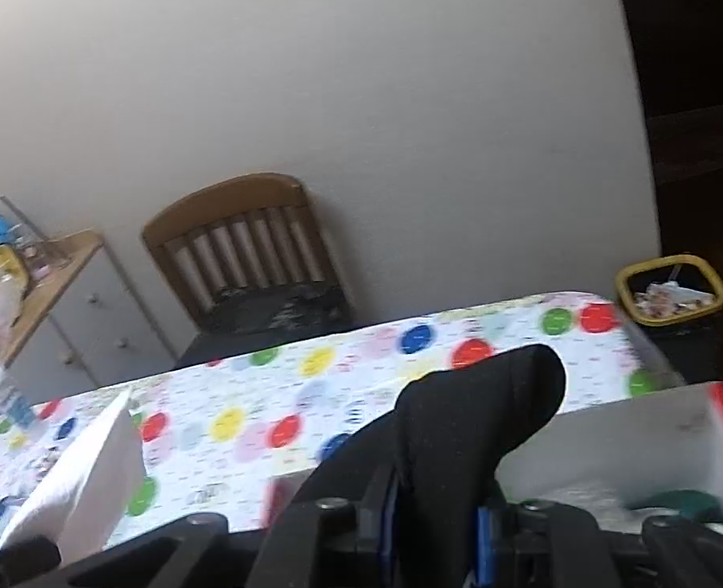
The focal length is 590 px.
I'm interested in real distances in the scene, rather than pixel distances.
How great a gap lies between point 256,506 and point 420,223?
92.1 cm

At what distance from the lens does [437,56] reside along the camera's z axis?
1118 millimetres

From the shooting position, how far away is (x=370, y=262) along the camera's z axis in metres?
1.381

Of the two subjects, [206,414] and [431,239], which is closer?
[206,414]

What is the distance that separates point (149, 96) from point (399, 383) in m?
0.966

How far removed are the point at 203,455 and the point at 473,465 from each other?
0.516 m

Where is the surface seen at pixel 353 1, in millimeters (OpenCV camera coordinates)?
(-30, -576, 1071)

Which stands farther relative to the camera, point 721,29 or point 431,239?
point 721,29

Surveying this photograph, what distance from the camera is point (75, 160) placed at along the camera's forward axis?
128.3 centimetres

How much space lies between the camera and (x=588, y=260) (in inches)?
52.51

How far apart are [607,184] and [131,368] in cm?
118.8

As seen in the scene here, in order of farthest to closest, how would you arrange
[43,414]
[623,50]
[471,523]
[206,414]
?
[623,50]
[43,414]
[206,414]
[471,523]

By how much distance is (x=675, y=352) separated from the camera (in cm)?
120.5

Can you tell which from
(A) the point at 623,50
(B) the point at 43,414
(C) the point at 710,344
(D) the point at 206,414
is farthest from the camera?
(C) the point at 710,344

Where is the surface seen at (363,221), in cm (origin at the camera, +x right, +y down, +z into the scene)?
(0.2, -16.2, 132.6)

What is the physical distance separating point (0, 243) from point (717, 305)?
1.629 m

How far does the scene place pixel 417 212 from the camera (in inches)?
51.42

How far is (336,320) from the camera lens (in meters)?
1.277

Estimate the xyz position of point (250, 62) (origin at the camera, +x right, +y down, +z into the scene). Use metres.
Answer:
(-0.239, -0.478, 1.151)

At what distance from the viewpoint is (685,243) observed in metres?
1.764

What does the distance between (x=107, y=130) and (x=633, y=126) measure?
116.6 centimetres

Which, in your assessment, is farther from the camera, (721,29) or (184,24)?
(721,29)

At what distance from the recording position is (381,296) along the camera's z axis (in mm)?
1428
